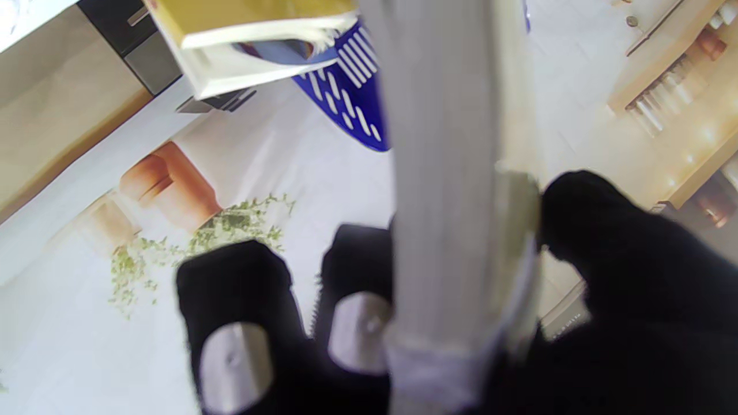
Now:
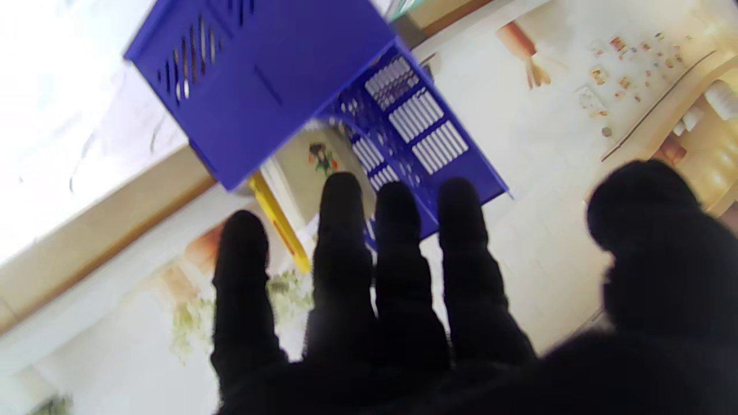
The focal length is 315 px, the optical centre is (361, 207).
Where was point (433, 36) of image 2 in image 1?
out of view
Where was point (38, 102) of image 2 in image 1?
out of view
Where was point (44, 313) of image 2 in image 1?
out of view
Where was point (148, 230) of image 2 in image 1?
[73, 158]
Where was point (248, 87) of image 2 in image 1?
out of view
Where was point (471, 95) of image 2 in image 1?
out of view
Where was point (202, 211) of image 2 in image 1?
[138, 133]
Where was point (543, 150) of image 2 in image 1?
[556, 44]
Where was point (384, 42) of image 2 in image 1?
out of view
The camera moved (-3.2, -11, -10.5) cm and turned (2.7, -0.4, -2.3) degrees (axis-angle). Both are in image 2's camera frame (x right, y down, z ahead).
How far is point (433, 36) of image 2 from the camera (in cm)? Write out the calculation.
In image 1: out of view, so can't triangulate
Depth by eye: about 58.7 cm
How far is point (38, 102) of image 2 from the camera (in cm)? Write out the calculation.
In image 1: out of view, so can't triangulate
Depth by eye: about 22.3 cm
